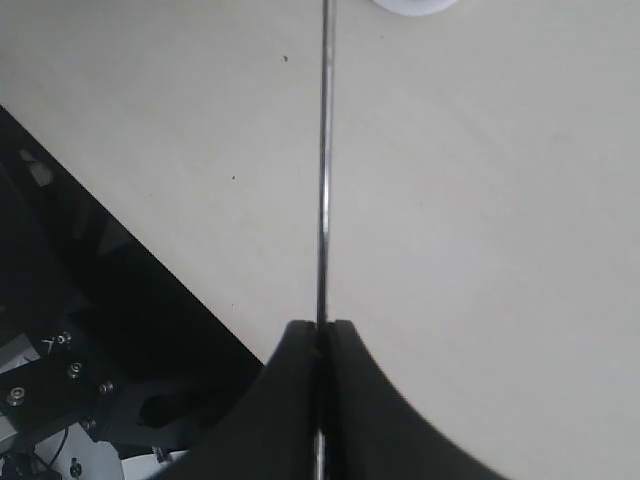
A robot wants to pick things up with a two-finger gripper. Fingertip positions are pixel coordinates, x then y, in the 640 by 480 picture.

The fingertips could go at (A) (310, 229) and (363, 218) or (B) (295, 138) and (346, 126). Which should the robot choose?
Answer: A

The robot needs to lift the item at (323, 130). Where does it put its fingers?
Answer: [[308, 218], [360, 210]]

